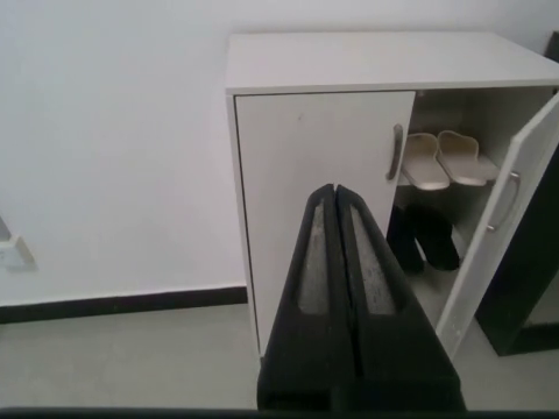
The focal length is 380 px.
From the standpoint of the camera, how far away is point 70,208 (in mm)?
803

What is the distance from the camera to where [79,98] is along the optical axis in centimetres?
67.1

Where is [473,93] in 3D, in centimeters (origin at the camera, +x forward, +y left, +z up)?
(70.1, -36.7, 22.0)

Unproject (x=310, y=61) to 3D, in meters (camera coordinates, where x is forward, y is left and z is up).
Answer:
(0.500, -0.041, 0.195)

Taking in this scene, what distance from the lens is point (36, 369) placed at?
0.909m

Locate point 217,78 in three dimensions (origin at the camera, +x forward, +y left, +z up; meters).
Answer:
(0.660, 0.105, 0.223)

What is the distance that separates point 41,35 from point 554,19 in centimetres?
86.3

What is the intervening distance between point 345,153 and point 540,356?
32.39 inches

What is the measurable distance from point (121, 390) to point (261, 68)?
777 mm

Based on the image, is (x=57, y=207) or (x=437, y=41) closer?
(x=437, y=41)

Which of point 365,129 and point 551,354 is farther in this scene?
point 551,354

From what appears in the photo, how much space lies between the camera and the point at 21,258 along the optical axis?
2.778 feet

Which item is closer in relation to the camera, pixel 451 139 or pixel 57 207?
pixel 451 139

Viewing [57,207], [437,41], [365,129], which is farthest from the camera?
[57,207]

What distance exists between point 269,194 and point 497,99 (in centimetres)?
43.3

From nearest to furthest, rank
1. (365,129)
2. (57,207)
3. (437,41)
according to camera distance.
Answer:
1. (365,129)
2. (437,41)
3. (57,207)

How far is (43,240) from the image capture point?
2.774 ft

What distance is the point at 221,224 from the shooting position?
864 millimetres

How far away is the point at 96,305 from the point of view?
973 mm

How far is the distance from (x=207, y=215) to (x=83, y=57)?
37.0cm

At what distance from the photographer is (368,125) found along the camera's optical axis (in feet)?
1.541

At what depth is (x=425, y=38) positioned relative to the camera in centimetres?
59.8

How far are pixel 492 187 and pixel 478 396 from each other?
51.1 cm
